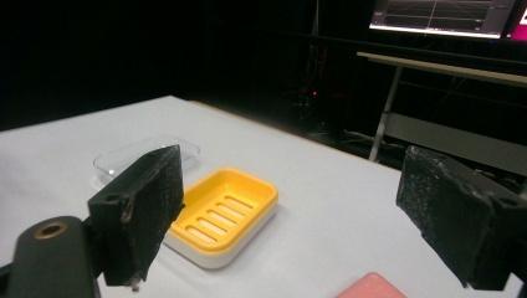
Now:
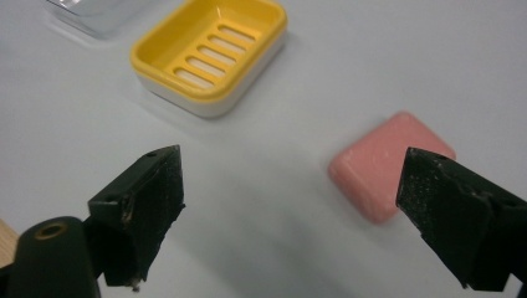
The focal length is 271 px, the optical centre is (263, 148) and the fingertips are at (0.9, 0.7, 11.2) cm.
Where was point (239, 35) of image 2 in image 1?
[240, 204]
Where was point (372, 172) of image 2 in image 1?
out of view
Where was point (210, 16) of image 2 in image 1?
[219, 189]
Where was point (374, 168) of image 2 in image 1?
out of view
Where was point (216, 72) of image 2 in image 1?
[220, 231]
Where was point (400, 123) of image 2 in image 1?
[371, 281]
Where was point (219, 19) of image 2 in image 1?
[226, 191]
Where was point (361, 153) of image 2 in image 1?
out of view
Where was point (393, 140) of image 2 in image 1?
[366, 296]
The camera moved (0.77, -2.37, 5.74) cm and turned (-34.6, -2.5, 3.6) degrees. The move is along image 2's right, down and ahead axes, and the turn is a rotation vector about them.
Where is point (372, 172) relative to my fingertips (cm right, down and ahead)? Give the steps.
In image 1: out of view, so can't triangulate
Depth ≈ 17.5 cm
Right of the camera = (x − centre x) × depth / focal length = (372 − 263) × 17.5 / 271 = 7.0 cm
Down from the camera = (y − centre y) × depth / focal length = (172 − 148) × 17.5 / 271 = 1.5 cm
Offset = (right, down, depth) − fingertips = (7.0, 1.5, 17.5) − (0.9, 0.7, 11.2) = (6.1, 0.8, 6.3) cm
Between the fingers? no
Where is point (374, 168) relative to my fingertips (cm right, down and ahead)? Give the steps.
In image 1: out of view, so can't triangulate
Depth ≈ 17.7 cm
Right of the camera = (x − centre x) × depth / focal length = (374 − 263) × 17.7 / 271 = 7.2 cm
Down from the camera = (y − centre y) × depth / focal length = (168 − 148) × 17.7 / 271 = 1.3 cm
Offset = (right, down, depth) − fingertips = (7.2, 1.3, 17.7) − (0.9, 0.7, 11.2) = (6.3, 0.6, 6.5) cm
Between the fingers? no
